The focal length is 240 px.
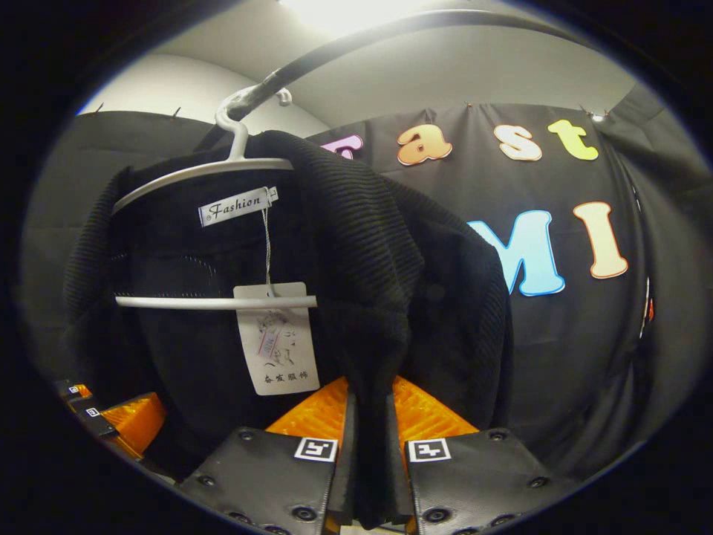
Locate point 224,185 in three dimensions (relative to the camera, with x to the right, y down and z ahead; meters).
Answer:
(-0.085, -0.060, 0.129)

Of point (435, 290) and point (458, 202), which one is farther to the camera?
point (458, 202)

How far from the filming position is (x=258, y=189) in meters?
0.135

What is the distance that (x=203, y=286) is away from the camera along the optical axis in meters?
0.130

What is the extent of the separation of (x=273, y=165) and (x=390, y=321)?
121mm

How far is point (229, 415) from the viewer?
0.403 feet

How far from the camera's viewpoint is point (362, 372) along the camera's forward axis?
0.375ft

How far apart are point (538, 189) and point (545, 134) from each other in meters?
0.338

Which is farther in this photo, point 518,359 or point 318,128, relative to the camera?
point 318,128

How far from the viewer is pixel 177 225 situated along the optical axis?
12.6cm

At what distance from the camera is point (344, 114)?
216.8cm

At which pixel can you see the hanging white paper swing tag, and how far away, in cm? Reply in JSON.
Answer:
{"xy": [278, 339], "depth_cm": 13.9}

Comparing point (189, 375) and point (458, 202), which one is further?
point (458, 202)

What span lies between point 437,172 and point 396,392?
86.7 centimetres

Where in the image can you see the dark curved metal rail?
(358, 41)

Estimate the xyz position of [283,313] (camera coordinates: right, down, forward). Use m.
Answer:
(-0.045, 0.032, 0.140)

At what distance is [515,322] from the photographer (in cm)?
60.7

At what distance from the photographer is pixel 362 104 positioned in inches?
78.17

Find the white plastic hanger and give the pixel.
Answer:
(204, 303)

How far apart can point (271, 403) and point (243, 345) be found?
0.054m
